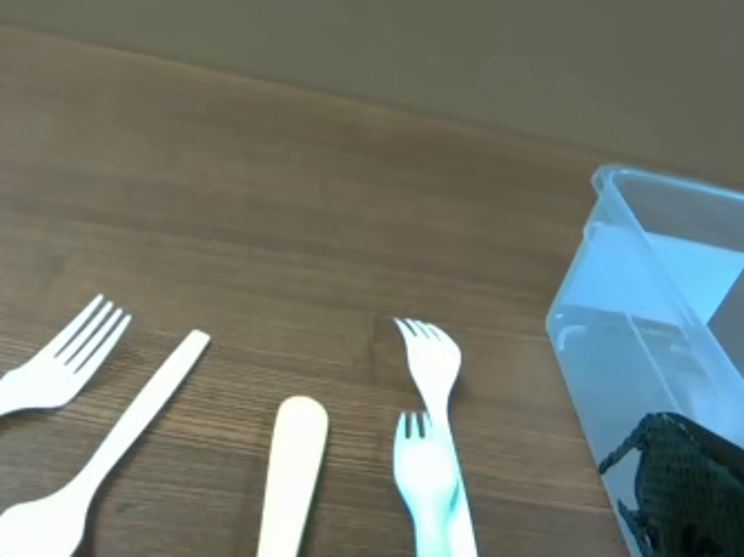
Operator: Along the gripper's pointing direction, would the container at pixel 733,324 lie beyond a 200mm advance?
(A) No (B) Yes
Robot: (B) Yes
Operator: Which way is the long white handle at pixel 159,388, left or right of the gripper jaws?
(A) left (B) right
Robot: (A) left
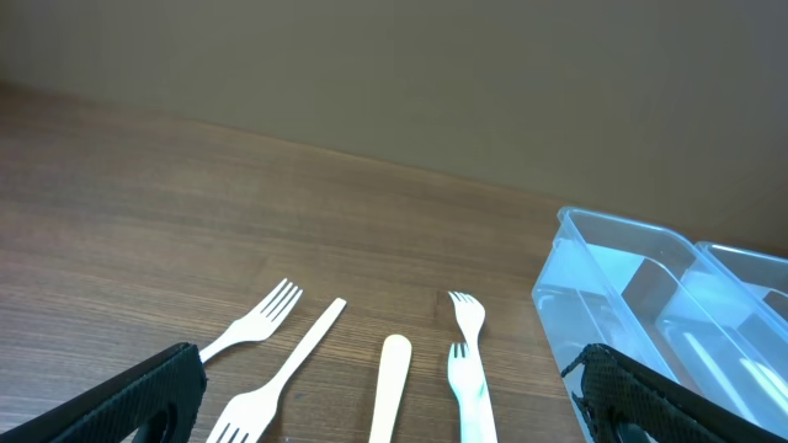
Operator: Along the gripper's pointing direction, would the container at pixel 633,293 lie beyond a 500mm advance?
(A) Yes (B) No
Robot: (B) No
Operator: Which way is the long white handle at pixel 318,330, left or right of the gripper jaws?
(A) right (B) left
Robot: (B) left
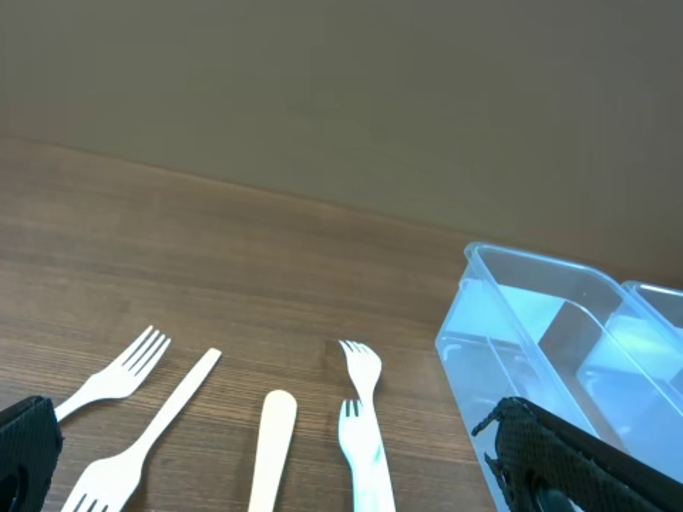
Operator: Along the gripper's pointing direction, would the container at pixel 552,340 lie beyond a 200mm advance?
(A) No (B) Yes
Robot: (B) Yes
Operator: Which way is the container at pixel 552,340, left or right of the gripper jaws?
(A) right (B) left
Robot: (A) right
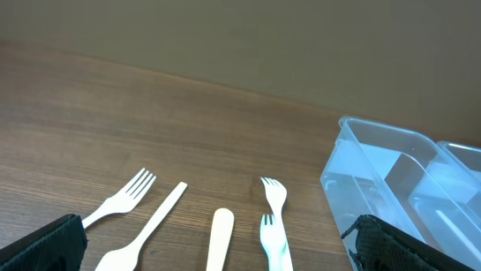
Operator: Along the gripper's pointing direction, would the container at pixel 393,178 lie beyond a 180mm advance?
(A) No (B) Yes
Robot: (B) Yes
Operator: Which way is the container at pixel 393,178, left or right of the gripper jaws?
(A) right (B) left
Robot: (A) right
